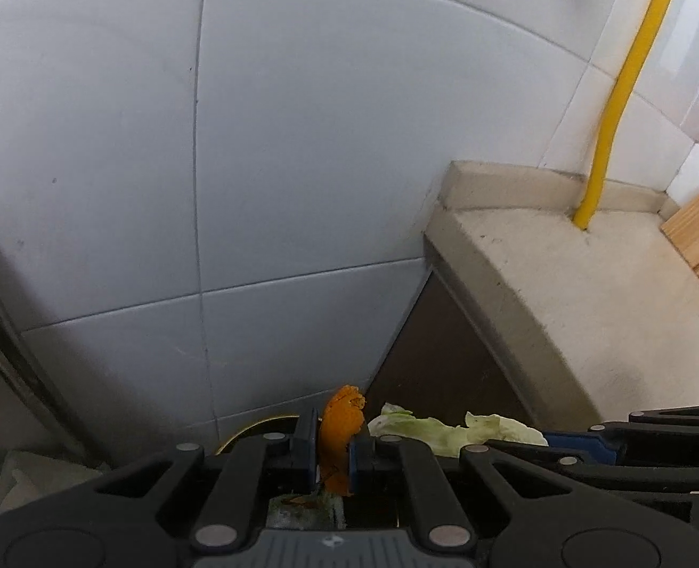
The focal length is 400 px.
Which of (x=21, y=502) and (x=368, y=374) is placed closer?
(x=21, y=502)

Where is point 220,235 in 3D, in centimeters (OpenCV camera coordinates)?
(-9.1, -3.6, 27.0)

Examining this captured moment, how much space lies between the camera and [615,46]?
26.4cm

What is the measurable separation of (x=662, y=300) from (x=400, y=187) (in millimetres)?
325

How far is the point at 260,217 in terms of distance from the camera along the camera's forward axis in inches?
10.80

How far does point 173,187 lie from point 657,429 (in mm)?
284

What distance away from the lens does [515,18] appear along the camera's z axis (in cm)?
22.1

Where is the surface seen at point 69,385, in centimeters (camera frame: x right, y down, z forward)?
(-26.5, 8.9, 29.6)

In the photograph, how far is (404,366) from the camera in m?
0.47

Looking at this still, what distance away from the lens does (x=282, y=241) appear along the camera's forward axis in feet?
0.99

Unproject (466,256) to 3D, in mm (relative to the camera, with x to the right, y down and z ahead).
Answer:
(97, -24, 316)

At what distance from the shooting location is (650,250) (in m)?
0.42

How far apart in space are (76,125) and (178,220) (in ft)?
0.32

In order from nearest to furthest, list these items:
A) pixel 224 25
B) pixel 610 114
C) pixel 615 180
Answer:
pixel 224 25, pixel 610 114, pixel 615 180

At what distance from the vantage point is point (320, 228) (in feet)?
1.01

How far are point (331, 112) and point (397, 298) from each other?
0.773 ft

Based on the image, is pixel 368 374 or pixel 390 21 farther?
pixel 368 374

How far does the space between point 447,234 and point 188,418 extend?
362mm

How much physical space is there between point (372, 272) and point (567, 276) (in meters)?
0.18

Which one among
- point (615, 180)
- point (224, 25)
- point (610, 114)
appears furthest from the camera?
point (615, 180)

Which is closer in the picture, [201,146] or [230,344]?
[201,146]

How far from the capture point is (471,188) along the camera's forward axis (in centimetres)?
32.0

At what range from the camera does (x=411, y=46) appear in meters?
0.22
